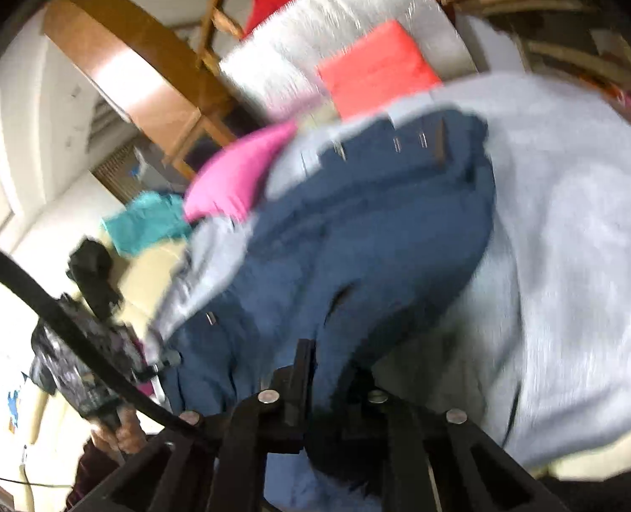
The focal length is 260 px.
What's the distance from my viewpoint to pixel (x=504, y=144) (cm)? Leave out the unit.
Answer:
24.8
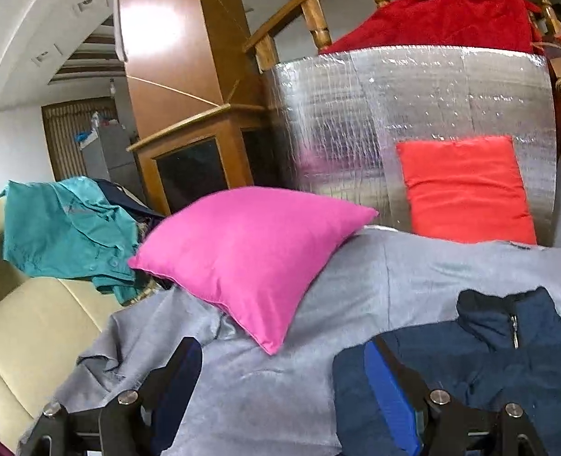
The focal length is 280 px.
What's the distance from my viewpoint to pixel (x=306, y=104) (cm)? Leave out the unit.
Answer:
83.8
